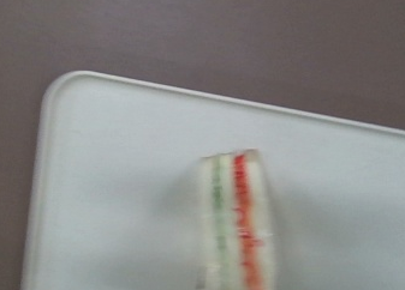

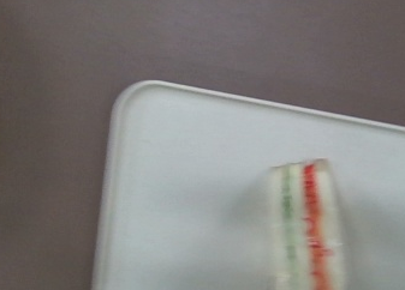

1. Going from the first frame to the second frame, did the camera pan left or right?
left
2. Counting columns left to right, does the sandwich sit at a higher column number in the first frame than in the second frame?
no
